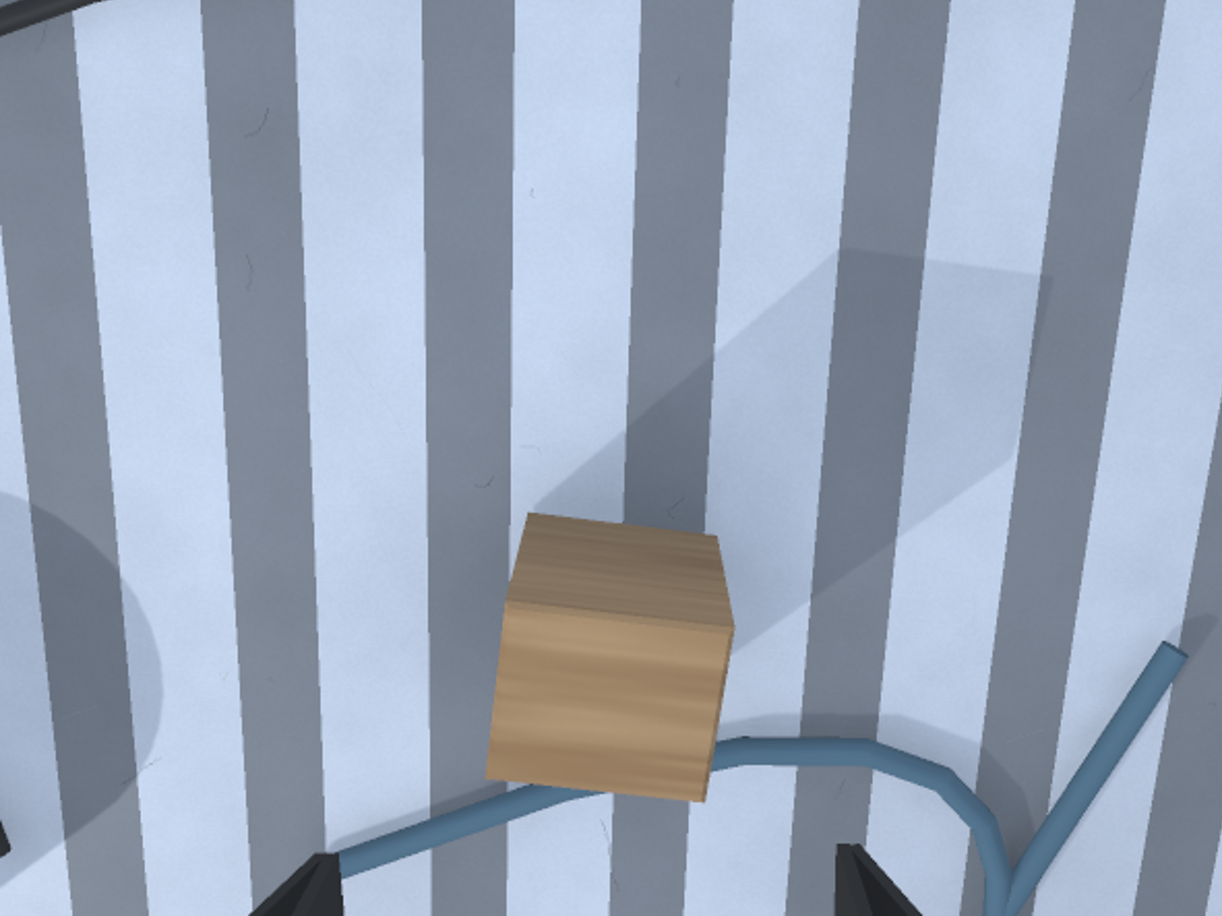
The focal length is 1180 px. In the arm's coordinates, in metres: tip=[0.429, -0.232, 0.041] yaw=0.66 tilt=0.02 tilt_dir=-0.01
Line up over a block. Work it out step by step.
Block: pixel (611, 660)
Where the gripper would land: (602, 658)
Offset right in the image ≈ 0.001 m
Offset up in the image ≈ 0.000 m
Image right, in the arm's axes = (cos(yaw), sin(yaw)) = (cos(0.66), sin(0.66)) = (0.790, 0.613)
Image up, in the arm's axes = (-sin(yaw), cos(yaw)) = (-0.613, 0.790)
Move = offset right * image right + offset up * image up = 0.001 * (0.790, 0.613) + 0.000 * (-0.613, 0.790) = (0.001, 0.001) m
New position = tip + move = (0.429, -0.232) + (0.001, 0.001) = (0.430, -0.231) m
Distance to move = sqrt(0.001^2 + 0.001^2) = 0.001 m
Already lined up (within 0.02 m)? 0.001 < 0.02, so yes
